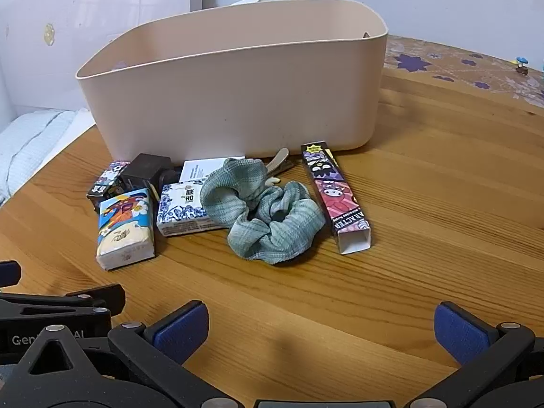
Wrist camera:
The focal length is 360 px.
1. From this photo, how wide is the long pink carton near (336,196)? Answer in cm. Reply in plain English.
Approximately 2.6 centimeters.
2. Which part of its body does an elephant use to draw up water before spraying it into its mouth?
An elephant uses its trunk to draw up water.
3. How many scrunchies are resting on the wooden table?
There is one scrunchie on the table.
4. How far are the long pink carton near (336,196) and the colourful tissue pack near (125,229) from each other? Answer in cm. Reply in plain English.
It's about 16.7 centimeters.
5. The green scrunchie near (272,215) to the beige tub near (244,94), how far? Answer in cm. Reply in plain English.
About 10.3 centimeters apart.
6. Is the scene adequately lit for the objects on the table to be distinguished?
Yes, the scene is brightly lit and the objects are easy to distinguish.
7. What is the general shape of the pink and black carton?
A long, narrow rectangular box
